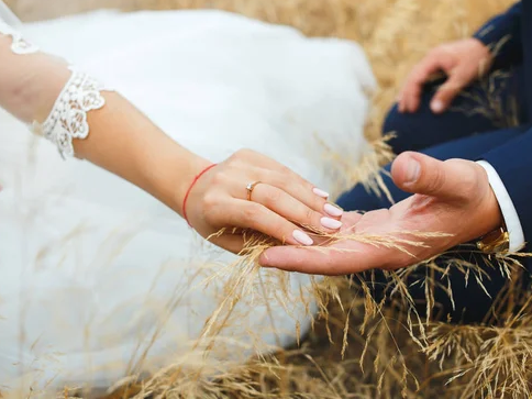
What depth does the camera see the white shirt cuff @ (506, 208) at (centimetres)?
67.2 centimeters.
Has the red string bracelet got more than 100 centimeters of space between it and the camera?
No.
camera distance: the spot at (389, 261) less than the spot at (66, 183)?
Yes.
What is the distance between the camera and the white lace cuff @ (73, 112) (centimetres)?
75.6 centimeters.
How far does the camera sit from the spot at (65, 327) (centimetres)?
75.8 centimeters.
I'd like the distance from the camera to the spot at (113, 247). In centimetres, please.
80.5 centimeters.
